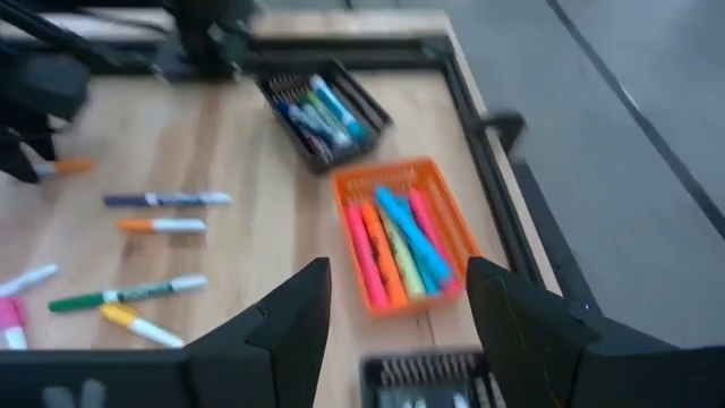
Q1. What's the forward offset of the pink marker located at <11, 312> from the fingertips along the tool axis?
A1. Approx. 17 cm

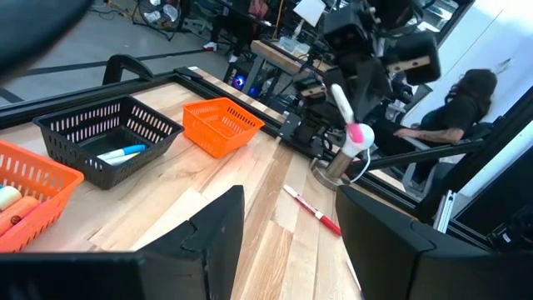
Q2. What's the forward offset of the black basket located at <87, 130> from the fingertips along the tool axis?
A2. Approx. 27 cm

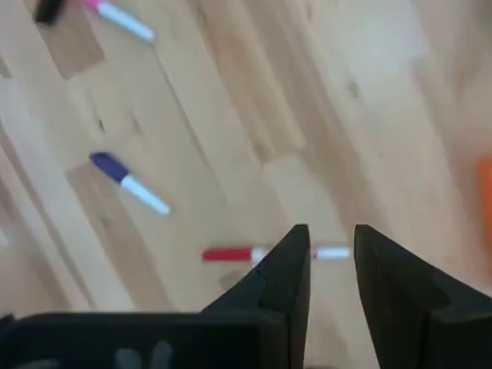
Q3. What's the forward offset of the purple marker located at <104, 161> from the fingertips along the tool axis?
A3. Approx. 21 cm

